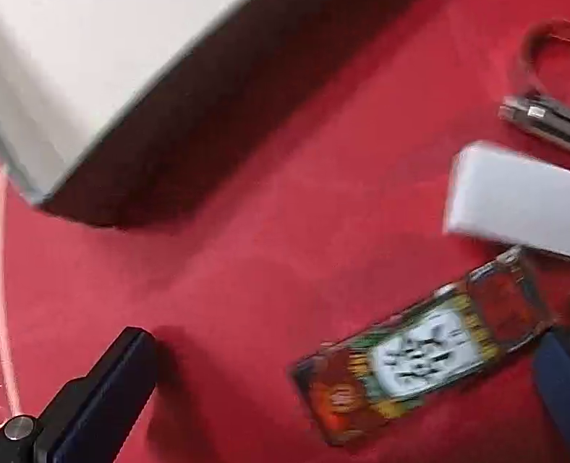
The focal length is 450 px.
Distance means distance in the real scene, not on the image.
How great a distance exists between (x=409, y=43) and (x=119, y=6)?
9.7cm

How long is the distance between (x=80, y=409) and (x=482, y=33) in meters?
0.145

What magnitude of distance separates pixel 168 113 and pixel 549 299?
0.112m

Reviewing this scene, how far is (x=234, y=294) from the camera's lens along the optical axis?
0.382 ft

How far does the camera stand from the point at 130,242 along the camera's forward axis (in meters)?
0.123

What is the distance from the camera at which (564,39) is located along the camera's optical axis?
0.365 feet

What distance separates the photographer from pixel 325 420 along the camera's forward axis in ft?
0.342

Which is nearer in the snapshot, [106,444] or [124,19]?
[106,444]

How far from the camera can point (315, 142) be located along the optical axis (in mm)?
118

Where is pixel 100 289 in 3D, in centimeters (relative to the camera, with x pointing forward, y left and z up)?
(12.2, 5.4, -1.7)

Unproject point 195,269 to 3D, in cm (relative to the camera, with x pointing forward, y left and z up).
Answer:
(11.9, 2.4, -1.0)

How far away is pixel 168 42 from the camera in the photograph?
0.125m

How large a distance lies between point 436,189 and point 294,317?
0.165 feet

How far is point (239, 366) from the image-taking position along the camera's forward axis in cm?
11.4

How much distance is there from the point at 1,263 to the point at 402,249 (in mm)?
129

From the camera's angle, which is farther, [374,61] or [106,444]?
[374,61]

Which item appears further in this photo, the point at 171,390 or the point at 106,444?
the point at 171,390

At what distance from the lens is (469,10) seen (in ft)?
0.385

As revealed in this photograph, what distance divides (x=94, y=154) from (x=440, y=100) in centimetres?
9.2

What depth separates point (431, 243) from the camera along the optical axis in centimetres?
11.1

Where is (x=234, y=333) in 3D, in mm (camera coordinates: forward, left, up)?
(115, 14, -27)

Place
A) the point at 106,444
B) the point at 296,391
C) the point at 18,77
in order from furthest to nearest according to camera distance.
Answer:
the point at 18,77
the point at 296,391
the point at 106,444

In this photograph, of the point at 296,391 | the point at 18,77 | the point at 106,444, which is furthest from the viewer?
the point at 18,77
